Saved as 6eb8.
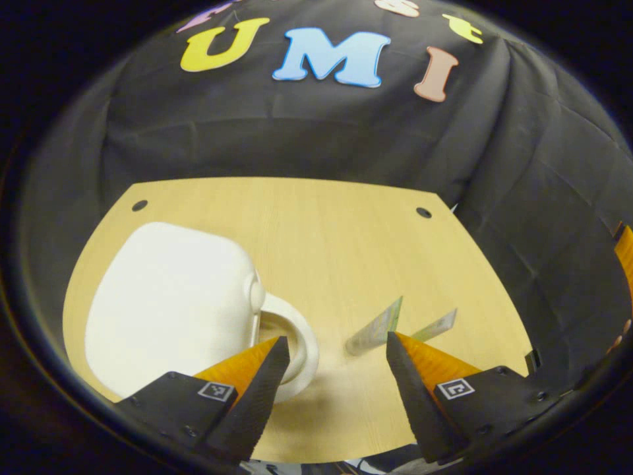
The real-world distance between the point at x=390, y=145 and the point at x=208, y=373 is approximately 0.91 m.
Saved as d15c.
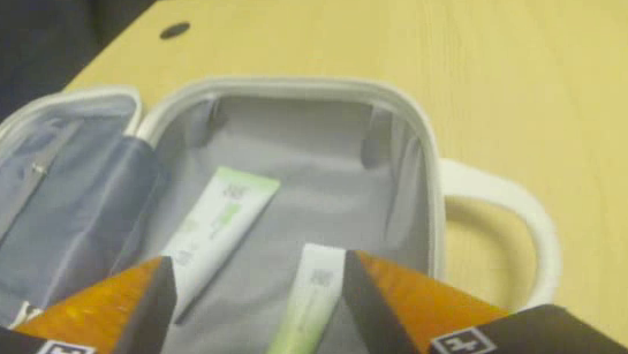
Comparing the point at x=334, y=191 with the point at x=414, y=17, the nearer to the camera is the point at x=334, y=191.
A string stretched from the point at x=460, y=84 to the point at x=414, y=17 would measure 0.16 m.
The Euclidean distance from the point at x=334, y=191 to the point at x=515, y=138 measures 0.16 m.
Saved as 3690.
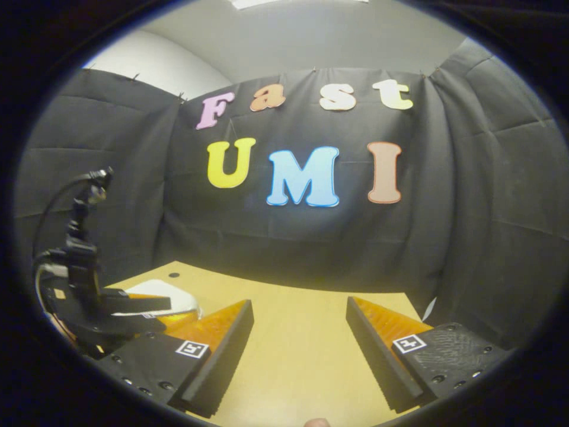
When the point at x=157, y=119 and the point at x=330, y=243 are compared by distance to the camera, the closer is the point at x=330, y=243.
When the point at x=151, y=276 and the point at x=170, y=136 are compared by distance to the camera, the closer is the point at x=151, y=276.
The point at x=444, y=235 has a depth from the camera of 0.58 m.
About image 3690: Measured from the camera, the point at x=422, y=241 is 0.62 m away.
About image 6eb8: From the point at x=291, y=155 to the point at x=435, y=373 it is 0.88 m.
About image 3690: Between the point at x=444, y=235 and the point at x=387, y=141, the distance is 0.53 m.
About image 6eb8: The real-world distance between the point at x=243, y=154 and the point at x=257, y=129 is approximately 0.13 m.
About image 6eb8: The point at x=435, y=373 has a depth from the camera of 0.07 m.
